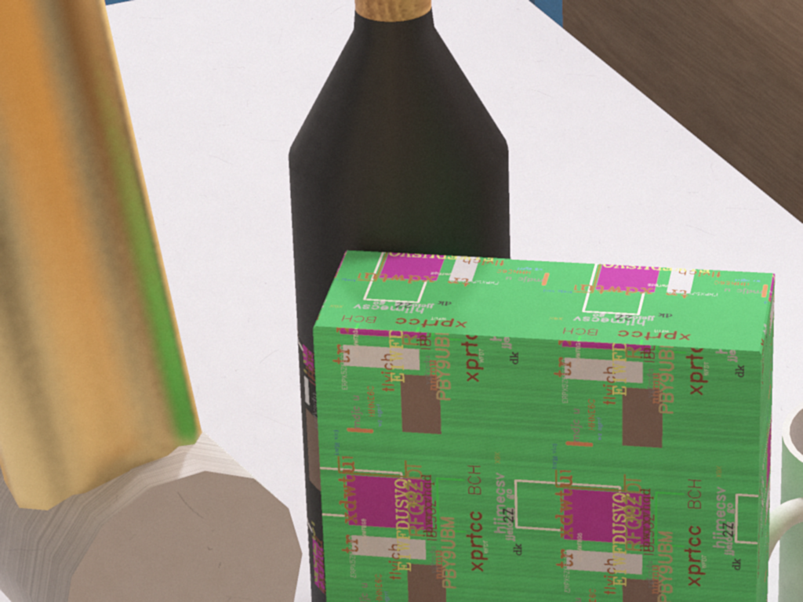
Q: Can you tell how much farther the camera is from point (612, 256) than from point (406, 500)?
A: Something like 0.48 m.
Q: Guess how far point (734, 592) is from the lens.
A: Maybe 1.27 m.
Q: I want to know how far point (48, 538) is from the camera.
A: Close to 1.14 m.
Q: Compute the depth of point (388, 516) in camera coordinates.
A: The camera is 1.29 m from point (388, 516).
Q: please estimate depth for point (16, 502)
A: Maybe 1.17 m.
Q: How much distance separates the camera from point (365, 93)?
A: I'd estimate 1.30 m.
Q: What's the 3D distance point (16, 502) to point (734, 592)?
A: I'd say 0.28 m.
